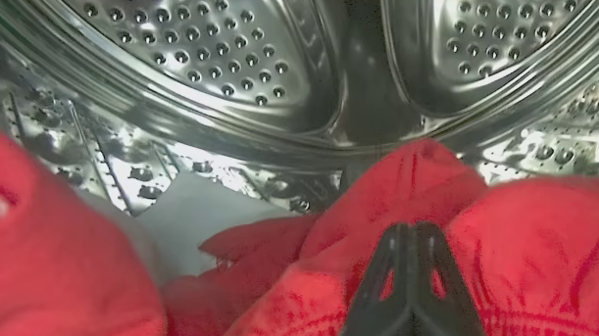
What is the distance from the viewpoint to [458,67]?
0.35m

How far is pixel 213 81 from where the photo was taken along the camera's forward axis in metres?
0.38

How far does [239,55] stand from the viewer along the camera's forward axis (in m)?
0.37

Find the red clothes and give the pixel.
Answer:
(559, 259)

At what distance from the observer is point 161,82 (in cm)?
38.2
